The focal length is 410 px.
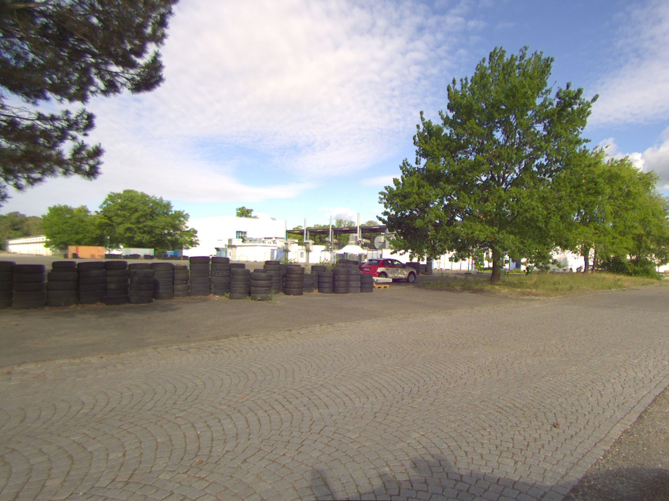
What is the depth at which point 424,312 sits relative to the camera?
1102cm

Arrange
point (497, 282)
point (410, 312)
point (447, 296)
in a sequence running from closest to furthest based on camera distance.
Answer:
point (410, 312)
point (447, 296)
point (497, 282)

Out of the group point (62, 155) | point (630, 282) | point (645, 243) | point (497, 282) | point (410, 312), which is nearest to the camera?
point (62, 155)

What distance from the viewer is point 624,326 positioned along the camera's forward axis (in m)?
8.87

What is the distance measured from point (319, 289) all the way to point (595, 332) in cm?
1036

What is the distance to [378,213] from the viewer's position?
2258 centimetres

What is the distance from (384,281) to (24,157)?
16136 millimetres

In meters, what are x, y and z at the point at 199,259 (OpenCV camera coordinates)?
(-4.52, 0.31, 14.13)

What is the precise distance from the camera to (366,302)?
40.5 feet

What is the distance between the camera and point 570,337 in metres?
7.46

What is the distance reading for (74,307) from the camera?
33.5 feet

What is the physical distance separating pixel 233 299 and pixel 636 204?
107 ft

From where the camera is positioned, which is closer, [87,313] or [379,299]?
[87,313]

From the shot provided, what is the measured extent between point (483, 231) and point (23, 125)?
51.8ft

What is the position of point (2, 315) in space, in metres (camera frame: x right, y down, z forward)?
(-6.75, 1.28, 8.78)

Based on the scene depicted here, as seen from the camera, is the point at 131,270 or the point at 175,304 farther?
the point at 131,270

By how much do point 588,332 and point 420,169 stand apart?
14450mm

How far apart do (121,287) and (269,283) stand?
4238mm

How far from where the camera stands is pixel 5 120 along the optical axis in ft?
36.3

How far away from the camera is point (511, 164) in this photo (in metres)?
21.6

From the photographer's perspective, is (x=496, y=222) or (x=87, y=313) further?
(x=496, y=222)

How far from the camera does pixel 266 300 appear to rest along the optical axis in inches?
473

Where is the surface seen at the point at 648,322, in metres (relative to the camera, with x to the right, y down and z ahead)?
(7.59, 1.66, 9.53)
